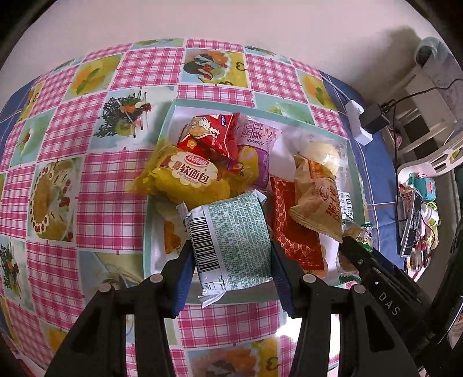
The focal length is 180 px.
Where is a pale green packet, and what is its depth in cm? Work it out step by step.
Location: (229, 233)
Edges: (221, 200), (242, 288)
Size in the image = √((242 - 221)² + (288 - 200)²) = 90 px
True size ≈ 5.7 cm
Depth = focal length × true size / size in the image = 180 × 5.7 / 90 = 11.4 cm
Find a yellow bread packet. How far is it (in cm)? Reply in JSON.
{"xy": [317, 208], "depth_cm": 15.1}
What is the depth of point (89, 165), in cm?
17.5
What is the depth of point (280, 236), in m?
0.168
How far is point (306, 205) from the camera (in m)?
0.153
